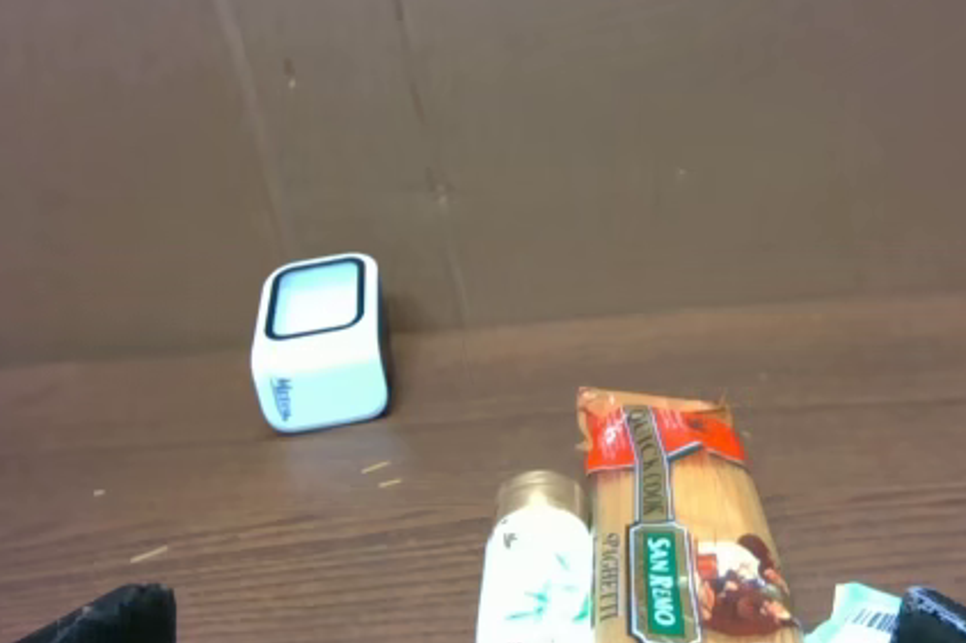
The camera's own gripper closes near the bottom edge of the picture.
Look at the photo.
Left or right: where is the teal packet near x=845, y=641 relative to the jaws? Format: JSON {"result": "right"}
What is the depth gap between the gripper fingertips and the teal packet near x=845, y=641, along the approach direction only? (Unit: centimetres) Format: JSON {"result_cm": 14.0}
